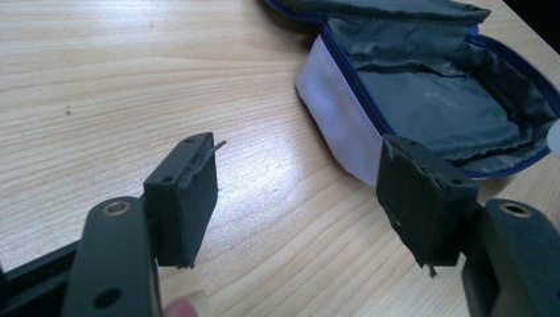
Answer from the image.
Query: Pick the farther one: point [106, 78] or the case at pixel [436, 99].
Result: The case at pixel [436, 99]
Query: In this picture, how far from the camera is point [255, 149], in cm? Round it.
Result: 17 cm
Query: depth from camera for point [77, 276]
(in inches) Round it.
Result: 2 in
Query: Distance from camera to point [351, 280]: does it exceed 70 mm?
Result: Yes
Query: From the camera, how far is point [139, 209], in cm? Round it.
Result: 7 cm
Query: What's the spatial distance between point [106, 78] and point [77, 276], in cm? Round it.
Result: 14 cm
